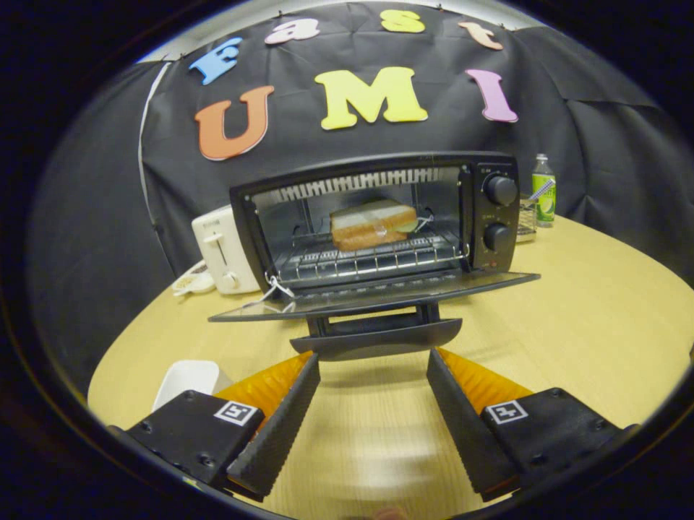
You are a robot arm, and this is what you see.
1. Give the depth of the door handle at pixel <377, 340> relative to the camera.
~13.1 cm
2. I need to know: is the toaster oven at pixel <492, 213> over 30 cm from the camera?
No
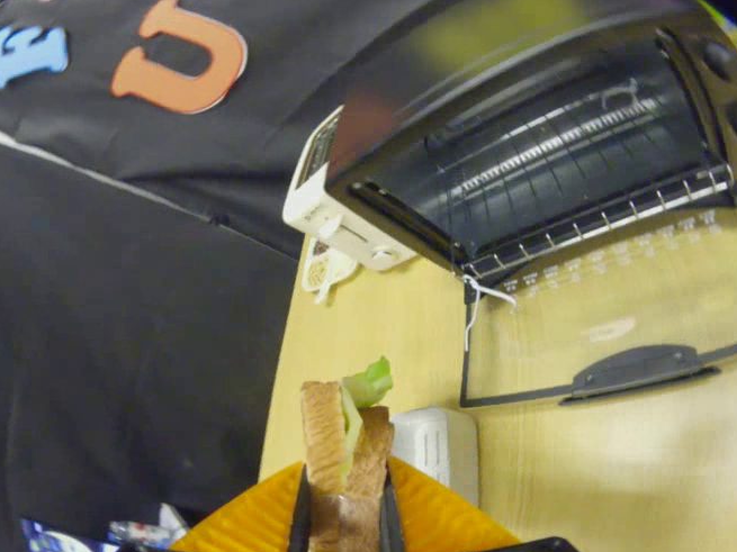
3. Give the depth of the sandwich at pixel <343, 471> relative to the camera.
~11.0 cm
4. I need to know: is the spot at pixel <80, 410> over 100 cm from the camera?
No
